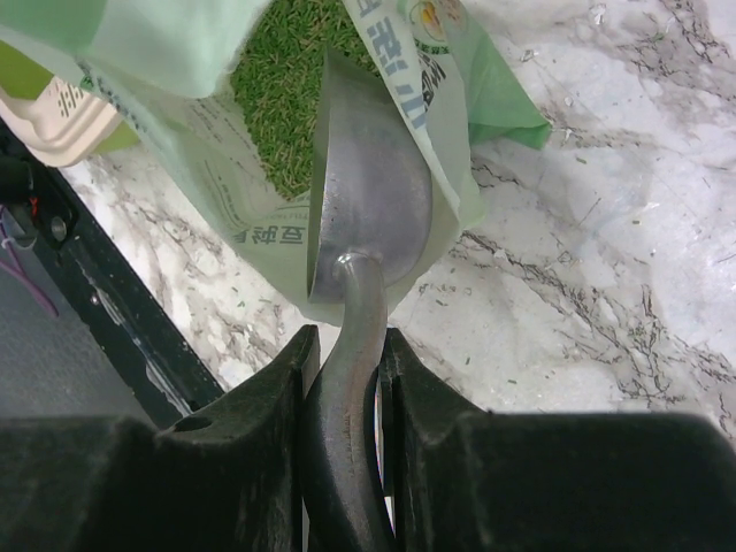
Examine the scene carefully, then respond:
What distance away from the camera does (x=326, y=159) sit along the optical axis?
0.441ft

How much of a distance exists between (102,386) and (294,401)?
0.598 metres

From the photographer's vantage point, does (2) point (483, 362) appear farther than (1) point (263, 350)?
No

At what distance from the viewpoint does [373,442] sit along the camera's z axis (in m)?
0.097

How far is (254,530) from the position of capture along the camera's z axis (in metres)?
0.068

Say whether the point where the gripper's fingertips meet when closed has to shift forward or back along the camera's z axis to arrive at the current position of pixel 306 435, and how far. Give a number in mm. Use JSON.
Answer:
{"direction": "back", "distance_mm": 53}

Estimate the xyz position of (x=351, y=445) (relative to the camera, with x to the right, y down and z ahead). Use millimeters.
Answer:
(-4, 35, 93)

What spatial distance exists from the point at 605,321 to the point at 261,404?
283mm

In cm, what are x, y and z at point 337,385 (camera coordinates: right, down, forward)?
(-0.8, 2.5, 10.4)

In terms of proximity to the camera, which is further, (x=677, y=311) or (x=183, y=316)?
(x=183, y=316)

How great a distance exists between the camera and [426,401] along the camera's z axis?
0.277 feet

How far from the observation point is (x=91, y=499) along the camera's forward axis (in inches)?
1.25

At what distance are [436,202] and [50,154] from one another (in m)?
0.422

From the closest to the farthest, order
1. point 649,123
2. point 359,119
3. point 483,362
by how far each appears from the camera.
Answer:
1. point 359,119
2. point 649,123
3. point 483,362

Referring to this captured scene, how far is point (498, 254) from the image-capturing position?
12.92 inches

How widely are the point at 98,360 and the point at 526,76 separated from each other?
0.584 metres

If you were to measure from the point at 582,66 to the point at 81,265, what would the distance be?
0.582 m

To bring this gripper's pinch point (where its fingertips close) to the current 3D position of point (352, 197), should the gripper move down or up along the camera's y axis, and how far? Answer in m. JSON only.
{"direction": "up", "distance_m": 0.042}

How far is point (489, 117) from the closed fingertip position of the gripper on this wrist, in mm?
195

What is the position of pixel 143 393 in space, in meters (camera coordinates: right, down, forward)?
(-0.275, 0.141, 0.545)

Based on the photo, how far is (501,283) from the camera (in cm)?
33.1

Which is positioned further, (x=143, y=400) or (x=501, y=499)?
(x=143, y=400)

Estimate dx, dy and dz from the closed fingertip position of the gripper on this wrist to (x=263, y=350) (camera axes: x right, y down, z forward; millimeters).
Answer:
(-98, 53, 297)

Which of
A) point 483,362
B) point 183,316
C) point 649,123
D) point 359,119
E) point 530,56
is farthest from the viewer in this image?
point 183,316

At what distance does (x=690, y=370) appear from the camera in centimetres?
28.5

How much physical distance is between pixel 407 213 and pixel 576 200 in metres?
0.201

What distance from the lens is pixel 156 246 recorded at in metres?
0.494
